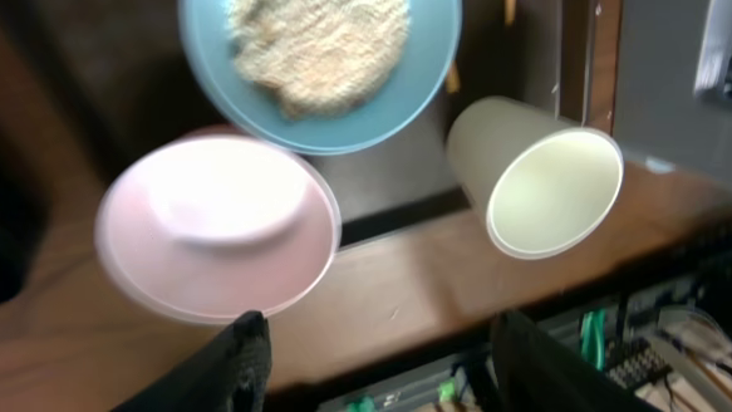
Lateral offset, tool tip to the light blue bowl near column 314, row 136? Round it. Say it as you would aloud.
Three centimetres to the left.
